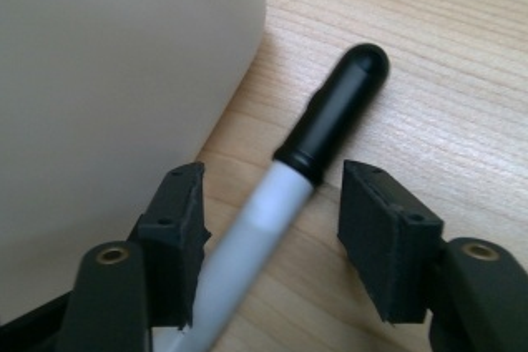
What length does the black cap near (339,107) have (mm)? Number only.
38
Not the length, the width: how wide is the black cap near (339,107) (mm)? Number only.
12
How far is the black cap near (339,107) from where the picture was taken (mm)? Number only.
91
